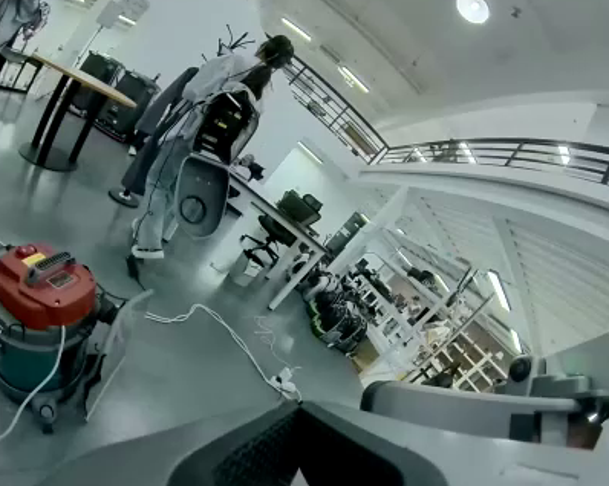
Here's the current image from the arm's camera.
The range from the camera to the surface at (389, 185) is 4788 mm.
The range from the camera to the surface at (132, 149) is 2902 mm.
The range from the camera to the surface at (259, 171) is 3971 mm.
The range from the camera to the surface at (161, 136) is 1260 mm.
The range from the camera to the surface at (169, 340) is 958 mm.
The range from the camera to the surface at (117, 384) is 589 mm.
